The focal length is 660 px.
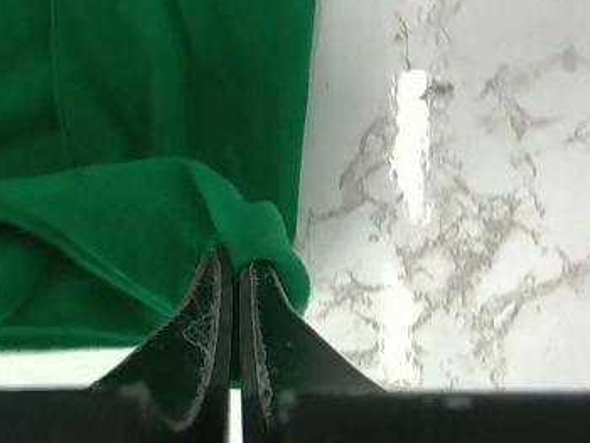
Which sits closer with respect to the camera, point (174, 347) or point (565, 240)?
point (174, 347)

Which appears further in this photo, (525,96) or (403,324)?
(403,324)

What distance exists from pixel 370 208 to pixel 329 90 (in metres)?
0.051

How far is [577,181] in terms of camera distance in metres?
0.266

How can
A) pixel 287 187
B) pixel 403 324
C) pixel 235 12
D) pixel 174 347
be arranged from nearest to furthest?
pixel 174 347 → pixel 235 12 → pixel 287 187 → pixel 403 324

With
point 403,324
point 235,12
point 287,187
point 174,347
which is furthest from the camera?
point 403,324

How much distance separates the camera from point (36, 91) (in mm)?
255

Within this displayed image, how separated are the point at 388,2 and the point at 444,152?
0.205 ft

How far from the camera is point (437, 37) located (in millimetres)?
251

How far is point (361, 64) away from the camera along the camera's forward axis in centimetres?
25.5

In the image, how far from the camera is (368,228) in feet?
0.906

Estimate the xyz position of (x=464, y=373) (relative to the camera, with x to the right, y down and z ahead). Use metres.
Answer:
(0.073, 0.065, 0.295)

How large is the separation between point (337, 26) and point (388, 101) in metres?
0.036

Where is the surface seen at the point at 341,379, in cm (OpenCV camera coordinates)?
(0.5, 1.9, 8.1)

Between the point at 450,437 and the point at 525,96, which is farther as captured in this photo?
the point at 525,96

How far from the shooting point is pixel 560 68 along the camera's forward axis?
0.829 ft

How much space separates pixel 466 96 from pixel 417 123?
0.069 feet

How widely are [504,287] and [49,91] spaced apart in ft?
0.665

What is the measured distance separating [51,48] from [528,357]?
235 mm

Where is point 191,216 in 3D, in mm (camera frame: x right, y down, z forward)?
(-29, -1, 181)

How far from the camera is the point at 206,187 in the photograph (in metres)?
0.171

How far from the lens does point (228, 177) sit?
0.860 feet

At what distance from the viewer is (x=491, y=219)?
27.3cm
